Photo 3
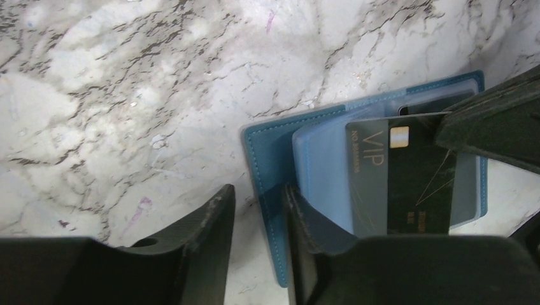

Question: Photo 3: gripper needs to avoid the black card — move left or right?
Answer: left

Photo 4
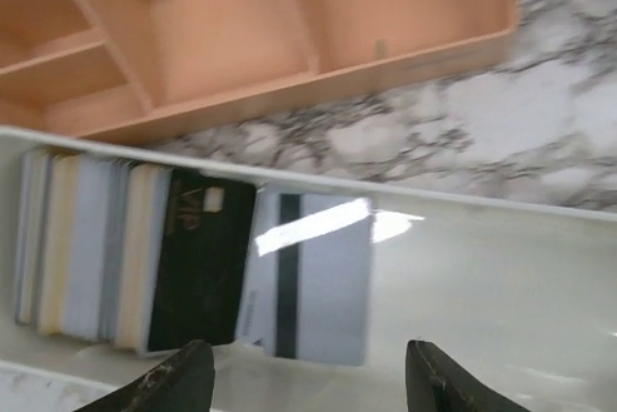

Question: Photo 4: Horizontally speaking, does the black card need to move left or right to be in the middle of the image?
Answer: right

